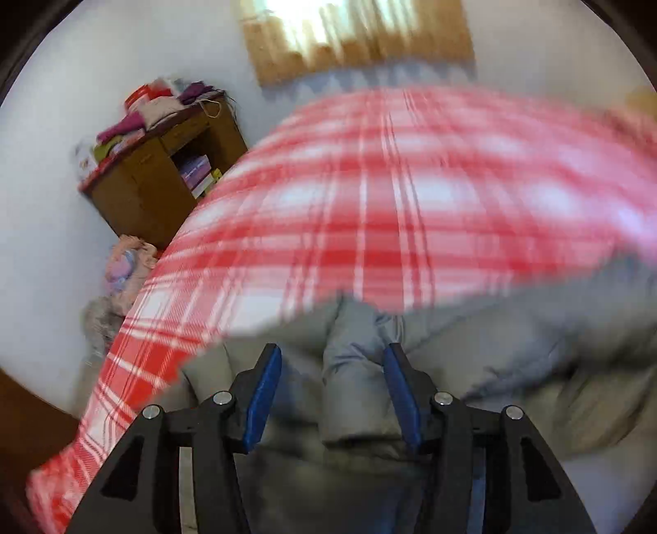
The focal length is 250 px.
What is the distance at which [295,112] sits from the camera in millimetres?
729

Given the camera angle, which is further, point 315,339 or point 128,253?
point 128,253

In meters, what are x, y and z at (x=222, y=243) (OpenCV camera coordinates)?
(-0.126, -0.046, 0.274)

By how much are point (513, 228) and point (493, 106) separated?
1.929ft

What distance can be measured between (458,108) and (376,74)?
4.016ft

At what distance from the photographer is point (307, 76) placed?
1.310 m

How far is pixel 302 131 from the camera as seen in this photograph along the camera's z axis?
51.4 cm

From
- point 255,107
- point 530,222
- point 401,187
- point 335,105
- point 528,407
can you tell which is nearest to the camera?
point 528,407

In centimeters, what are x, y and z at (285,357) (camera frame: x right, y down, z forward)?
(-2.5, 4.1, 13.3)

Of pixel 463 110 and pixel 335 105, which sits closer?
pixel 463 110

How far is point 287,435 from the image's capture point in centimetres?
11.0

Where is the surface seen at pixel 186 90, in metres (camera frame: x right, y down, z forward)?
(-1.040, -1.386, 1.207)

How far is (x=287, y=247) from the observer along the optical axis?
0.787 feet

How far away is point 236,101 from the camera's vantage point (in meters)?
1.489

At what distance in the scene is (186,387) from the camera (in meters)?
0.120

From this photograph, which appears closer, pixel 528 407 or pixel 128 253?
pixel 528 407

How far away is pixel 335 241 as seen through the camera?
230 mm

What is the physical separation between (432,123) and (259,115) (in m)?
1.705

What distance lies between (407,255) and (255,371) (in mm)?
153

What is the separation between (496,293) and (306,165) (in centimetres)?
32.4

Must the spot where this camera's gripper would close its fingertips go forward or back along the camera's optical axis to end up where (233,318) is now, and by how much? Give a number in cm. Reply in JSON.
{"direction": "forward", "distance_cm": 6.8}

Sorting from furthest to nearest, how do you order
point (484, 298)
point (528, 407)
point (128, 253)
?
1. point (128, 253)
2. point (484, 298)
3. point (528, 407)

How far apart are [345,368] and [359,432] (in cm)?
3.3

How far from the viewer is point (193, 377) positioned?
0.125 meters

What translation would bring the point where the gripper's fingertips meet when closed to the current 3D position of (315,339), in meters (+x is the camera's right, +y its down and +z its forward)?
(-0.008, -0.003, 0.011)

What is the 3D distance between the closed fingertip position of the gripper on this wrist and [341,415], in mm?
37

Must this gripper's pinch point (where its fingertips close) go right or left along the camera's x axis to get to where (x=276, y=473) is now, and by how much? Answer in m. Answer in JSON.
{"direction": "left", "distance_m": 0.026}
